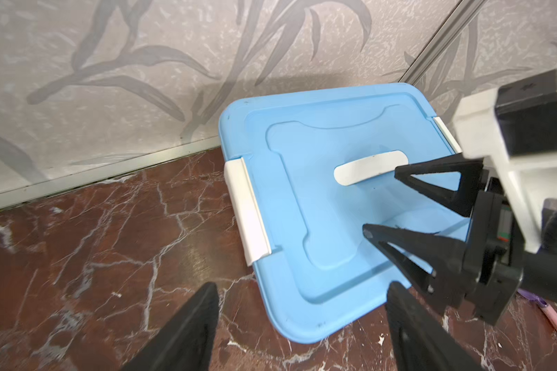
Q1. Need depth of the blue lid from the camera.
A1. 0.214 m.

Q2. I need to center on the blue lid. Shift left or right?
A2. Right.

